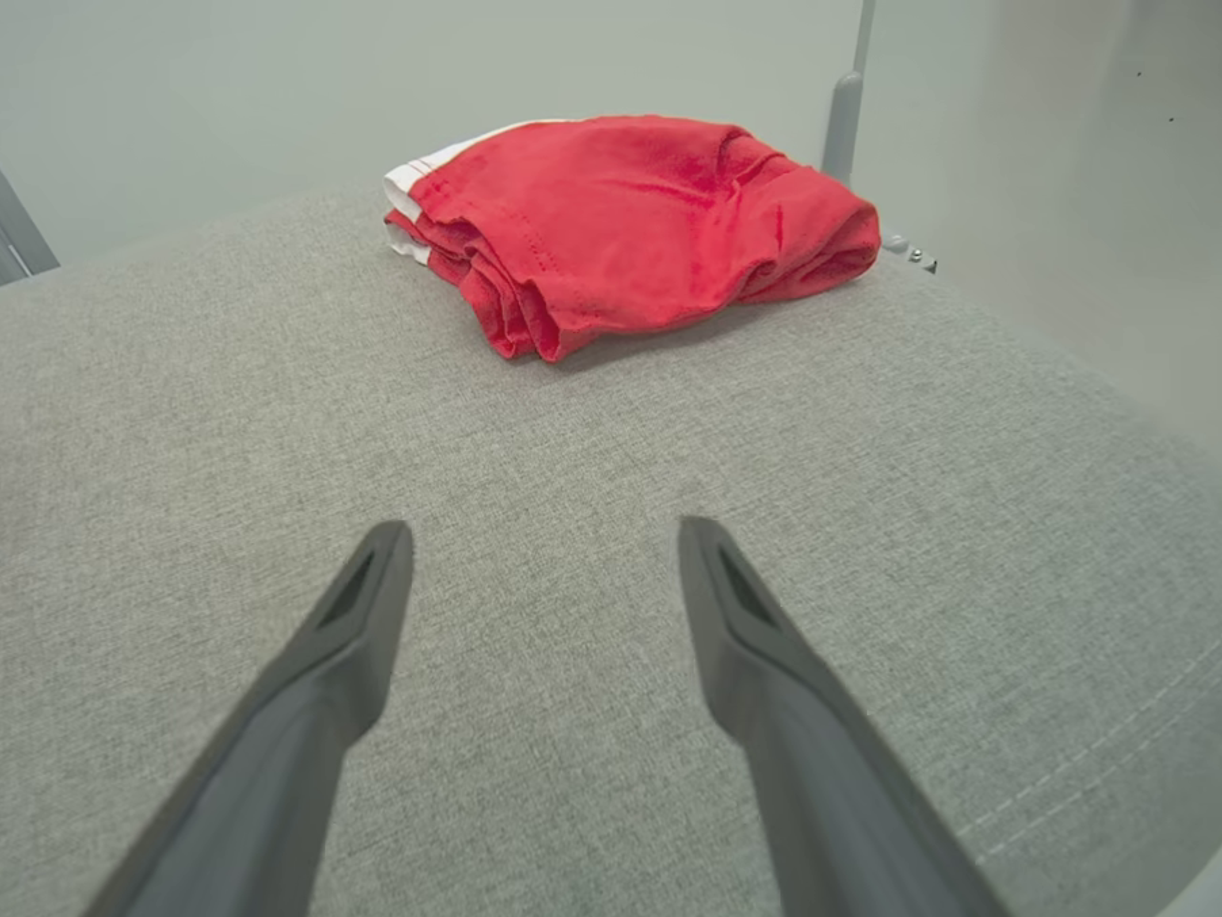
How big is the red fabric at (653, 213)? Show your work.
Actual size ≈ 16.4 cm
Edges: (436, 270), (816, 171)
Apparent size = √((816 − 436)² + (270 − 171)²) = 393 px
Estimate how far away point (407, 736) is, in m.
0.163
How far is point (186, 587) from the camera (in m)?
0.195
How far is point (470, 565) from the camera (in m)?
0.191
